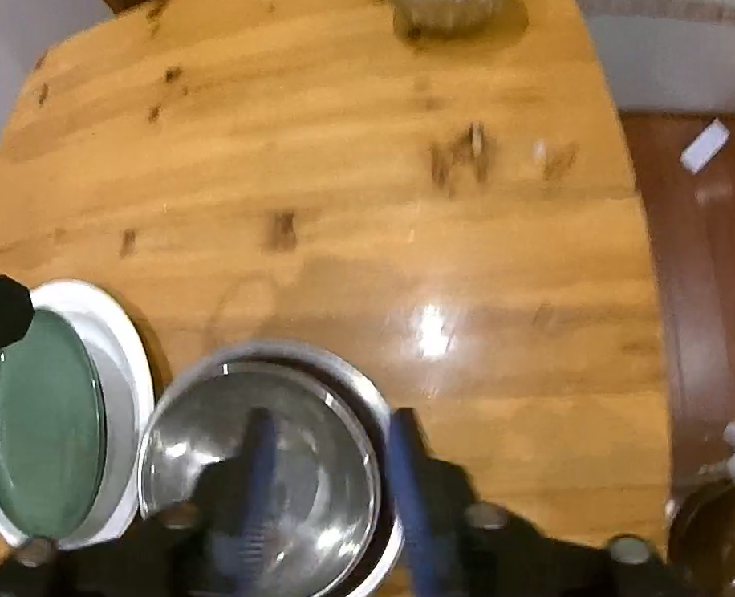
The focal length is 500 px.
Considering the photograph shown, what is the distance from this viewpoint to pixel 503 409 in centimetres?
26.3

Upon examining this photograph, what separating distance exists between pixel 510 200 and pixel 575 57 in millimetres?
144

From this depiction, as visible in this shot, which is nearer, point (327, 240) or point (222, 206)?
point (327, 240)

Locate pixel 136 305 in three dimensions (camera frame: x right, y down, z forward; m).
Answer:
(-0.174, 0.005, 0.341)

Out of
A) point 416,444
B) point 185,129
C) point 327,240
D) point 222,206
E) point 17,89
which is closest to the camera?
point 416,444

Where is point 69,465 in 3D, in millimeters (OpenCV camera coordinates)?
(-210, 121, 289)

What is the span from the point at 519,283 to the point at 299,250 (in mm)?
143

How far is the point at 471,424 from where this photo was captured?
0.264 meters

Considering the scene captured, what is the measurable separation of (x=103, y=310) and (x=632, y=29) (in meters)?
1.021

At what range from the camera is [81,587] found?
63 mm

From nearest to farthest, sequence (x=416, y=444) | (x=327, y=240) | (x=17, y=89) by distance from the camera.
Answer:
(x=416, y=444), (x=327, y=240), (x=17, y=89)

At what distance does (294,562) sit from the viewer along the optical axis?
19.9 cm

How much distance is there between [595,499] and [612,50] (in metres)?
0.951

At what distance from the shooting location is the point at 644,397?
24.5cm

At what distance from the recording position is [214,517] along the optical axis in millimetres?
83

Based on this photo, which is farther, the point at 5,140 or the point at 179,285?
the point at 5,140

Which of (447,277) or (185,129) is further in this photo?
(185,129)

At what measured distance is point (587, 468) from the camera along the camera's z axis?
9.51 inches

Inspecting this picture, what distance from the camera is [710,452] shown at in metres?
0.775

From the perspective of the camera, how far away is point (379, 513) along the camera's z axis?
20.1cm

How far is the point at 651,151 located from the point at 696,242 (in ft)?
0.796

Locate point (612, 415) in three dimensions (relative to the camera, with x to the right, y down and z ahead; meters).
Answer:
(0.139, 0.065, 0.247)

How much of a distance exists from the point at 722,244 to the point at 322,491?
1083 mm
